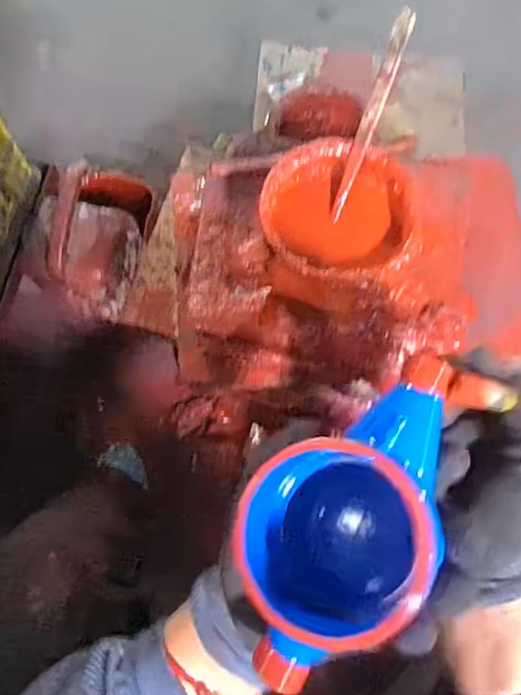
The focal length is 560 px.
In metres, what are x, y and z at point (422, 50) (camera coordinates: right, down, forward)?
(0.365, -0.669, 1.259)

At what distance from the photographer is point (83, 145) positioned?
1321 millimetres

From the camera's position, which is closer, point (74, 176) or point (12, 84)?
point (74, 176)

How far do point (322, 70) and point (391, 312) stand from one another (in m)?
0.803

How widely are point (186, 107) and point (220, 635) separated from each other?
1.128 metres

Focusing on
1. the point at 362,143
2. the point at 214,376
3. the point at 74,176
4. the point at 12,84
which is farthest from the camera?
the point at 12,84

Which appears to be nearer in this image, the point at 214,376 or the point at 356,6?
the point at 214,376

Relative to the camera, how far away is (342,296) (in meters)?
0.530

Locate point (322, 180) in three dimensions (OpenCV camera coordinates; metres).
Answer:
(0.062, -0.167, 0.560)

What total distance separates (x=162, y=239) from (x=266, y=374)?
23.5cm

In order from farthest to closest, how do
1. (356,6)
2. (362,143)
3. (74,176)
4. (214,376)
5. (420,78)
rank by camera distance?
(356,6) → (420,78) → (74,176) → (214,376) → (362,143)

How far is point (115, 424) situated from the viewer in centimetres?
90.5

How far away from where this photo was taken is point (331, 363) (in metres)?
0.563

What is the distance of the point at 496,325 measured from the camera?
2.031 ft

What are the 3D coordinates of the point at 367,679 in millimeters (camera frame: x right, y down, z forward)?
(153, 476, 801)

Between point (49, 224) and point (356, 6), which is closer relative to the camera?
point (49, 224)

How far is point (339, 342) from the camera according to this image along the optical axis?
55.1 centimetres

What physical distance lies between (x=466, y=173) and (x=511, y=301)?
0.160m

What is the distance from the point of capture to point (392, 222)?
54.4 cm

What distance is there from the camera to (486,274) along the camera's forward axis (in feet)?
2.093

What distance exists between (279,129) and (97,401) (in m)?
0.576

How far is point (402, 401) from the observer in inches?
10.59

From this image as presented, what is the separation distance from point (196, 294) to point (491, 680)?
1.344 ft
